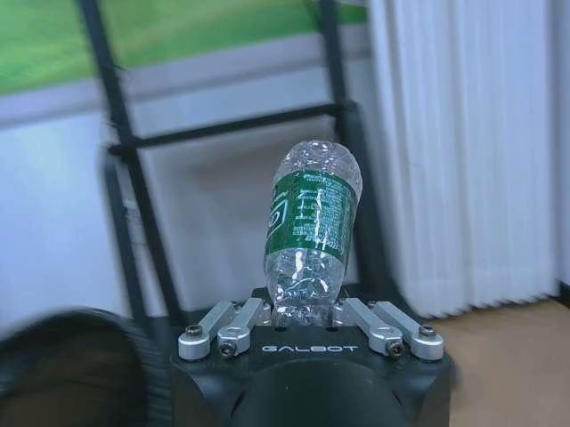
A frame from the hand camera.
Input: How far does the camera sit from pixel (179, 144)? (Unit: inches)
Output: Depth: 37.0 in.
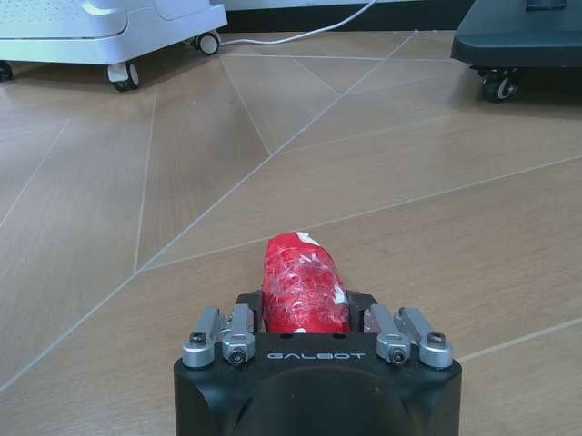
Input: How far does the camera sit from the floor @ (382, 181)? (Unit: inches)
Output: Depth: 13.0 in.
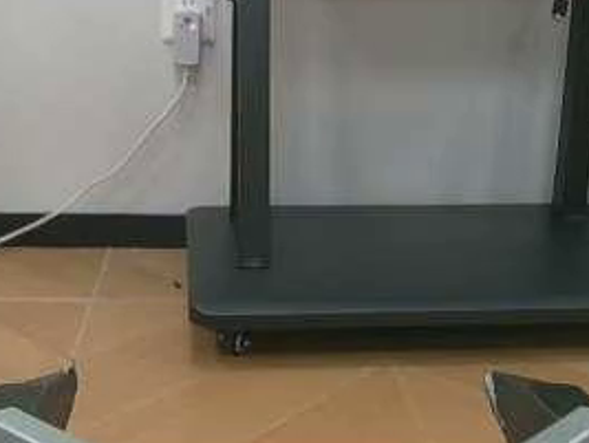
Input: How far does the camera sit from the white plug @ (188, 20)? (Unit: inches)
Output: Depth: 52.3 in.
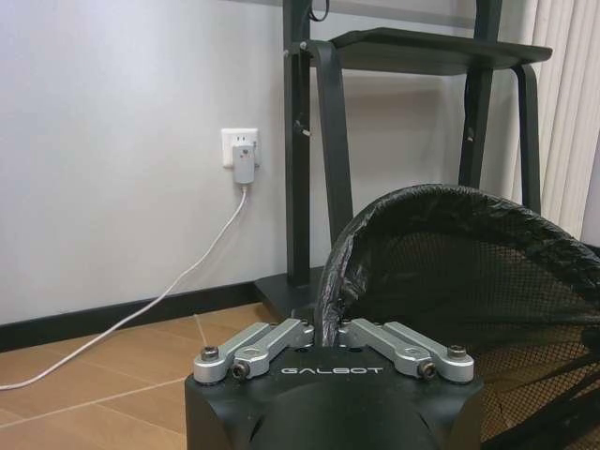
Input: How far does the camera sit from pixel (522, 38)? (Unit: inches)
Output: Depth: 35.7 in.
